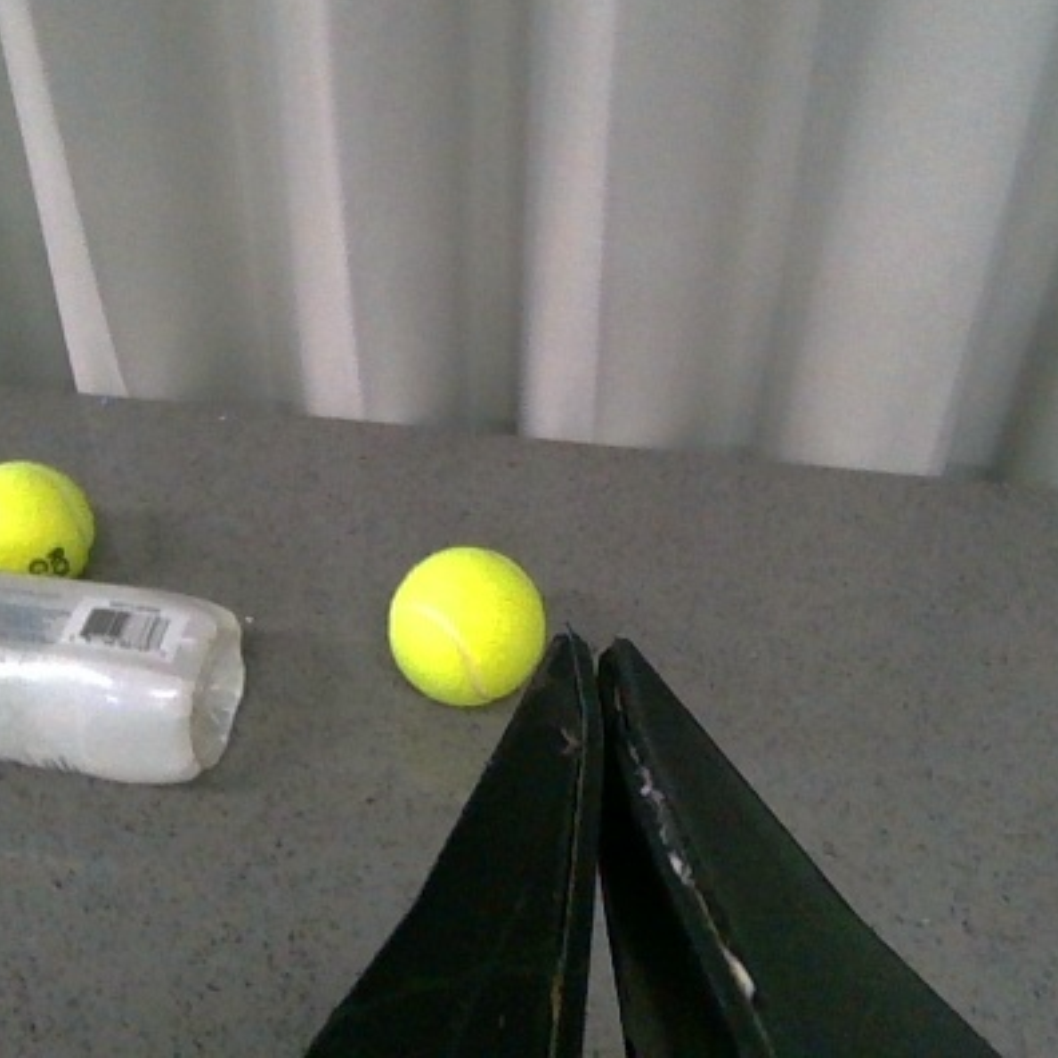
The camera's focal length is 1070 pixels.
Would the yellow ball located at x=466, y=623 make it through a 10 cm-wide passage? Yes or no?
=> yes
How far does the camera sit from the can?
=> Roughly 40.4 cm.
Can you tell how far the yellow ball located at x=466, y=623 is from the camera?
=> The depth is 44.6 cm.
